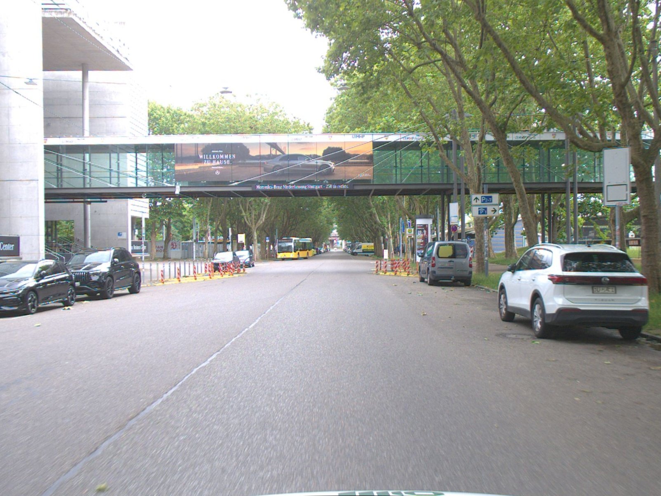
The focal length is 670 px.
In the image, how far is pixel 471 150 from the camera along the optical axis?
33.4 metres

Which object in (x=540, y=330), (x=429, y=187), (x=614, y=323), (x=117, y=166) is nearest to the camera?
(x=614, y=323)

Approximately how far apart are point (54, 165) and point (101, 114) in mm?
10480

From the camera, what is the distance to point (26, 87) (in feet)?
114

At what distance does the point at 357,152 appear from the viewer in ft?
133

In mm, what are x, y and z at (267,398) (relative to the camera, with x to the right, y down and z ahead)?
(-654, 1497, 7007)

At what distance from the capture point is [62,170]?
134 feet

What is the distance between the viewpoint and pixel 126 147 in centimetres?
4369

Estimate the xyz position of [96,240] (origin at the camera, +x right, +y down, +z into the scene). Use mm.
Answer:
(-17114, -537, 49584)

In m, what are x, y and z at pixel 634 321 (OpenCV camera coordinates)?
(5.09, 1.18, 10.98)

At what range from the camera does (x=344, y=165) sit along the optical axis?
40.5 metres

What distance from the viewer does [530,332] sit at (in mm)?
12457

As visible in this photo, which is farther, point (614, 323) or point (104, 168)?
point (104, 168)

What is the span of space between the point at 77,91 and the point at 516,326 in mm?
44357

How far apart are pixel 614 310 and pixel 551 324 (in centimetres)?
109

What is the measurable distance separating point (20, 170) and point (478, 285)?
933 inches

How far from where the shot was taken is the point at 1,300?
1812cm

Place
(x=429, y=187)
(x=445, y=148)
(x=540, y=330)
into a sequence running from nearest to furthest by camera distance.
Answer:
(x=540, y=330) → (x=445, y=148) → (x=429, y=187)

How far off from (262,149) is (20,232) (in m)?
14.0

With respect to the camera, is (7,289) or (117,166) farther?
(117,166)

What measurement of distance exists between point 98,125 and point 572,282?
4497cm

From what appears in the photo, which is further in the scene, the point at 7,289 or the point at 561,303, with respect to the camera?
the point at 7,289

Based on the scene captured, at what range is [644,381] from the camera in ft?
26.0
